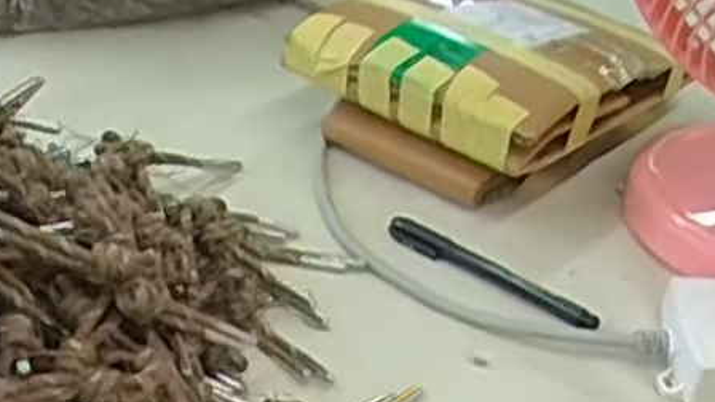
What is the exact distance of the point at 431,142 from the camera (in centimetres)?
62.5

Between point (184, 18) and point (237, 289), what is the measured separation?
397 millimetres

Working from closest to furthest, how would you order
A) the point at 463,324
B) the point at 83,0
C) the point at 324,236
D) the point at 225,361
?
1. the point at 225,361
2. the point at 463,324
3. the point at 324,236
4. the point at 83,0

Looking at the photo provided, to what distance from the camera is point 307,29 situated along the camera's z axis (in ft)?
2.20

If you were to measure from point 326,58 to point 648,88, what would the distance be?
21.9 cm

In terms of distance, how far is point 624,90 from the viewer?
0.66 metres

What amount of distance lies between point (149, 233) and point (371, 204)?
17.7cm

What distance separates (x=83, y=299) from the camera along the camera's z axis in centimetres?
43.3

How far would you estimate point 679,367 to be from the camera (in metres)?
0.49

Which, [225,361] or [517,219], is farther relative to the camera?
[517,219]

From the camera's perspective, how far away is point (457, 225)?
60.4 centimetres

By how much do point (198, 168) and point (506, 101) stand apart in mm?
185

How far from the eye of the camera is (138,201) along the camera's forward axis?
54.4 cm

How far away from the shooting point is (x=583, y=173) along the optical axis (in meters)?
0.68

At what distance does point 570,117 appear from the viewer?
1.988 feet

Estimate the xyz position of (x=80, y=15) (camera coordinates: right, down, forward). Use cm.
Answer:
(-21.1, -14.2, 81.1)

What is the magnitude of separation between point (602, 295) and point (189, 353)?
0.23 meters

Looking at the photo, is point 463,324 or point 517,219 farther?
point 517,219

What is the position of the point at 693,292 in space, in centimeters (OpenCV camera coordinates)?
(16.8, 4.6, 51.3)

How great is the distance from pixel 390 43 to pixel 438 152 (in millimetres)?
75

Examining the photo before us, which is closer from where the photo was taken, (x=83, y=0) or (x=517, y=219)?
(x=517, y=219)

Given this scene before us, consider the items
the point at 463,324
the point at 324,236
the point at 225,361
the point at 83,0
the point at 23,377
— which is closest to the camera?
the point at 23,377

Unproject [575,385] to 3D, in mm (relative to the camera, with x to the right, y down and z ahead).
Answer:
(103, 87, 489)
